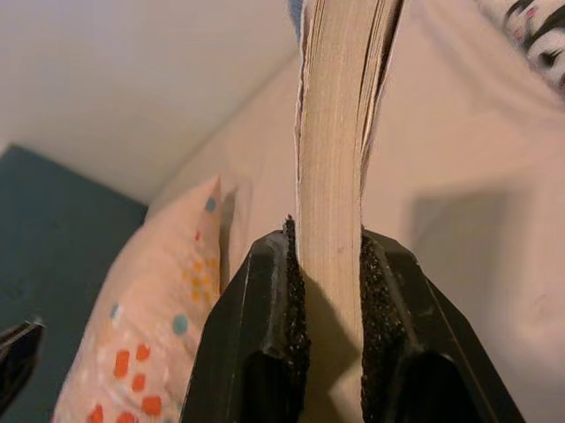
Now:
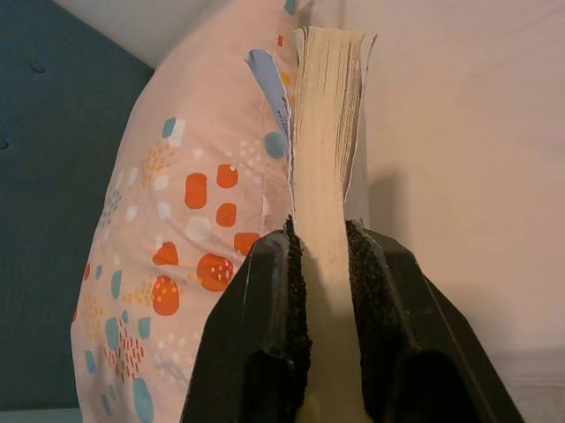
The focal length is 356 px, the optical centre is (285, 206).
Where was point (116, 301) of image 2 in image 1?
out of view
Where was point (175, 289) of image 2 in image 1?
out of view
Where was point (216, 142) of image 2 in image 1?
[140, 325]
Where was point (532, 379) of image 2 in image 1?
out of view
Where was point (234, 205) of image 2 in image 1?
[145, 376]
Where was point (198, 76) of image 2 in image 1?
[140, 266]
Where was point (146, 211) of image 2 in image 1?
[92, 376]
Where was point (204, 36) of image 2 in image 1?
[151, 229]
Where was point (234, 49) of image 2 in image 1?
[165, 245]
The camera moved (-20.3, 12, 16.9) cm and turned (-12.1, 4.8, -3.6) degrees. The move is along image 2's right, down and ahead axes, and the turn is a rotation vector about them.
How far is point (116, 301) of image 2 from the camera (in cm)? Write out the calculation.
In image 1: out of view, so can't triangulate
Estimated depth ≈ 36.3 cm
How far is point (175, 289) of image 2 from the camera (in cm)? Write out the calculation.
In image 1: out of view, so can't triangulate
Estimated depth ≈ 32.4 cm
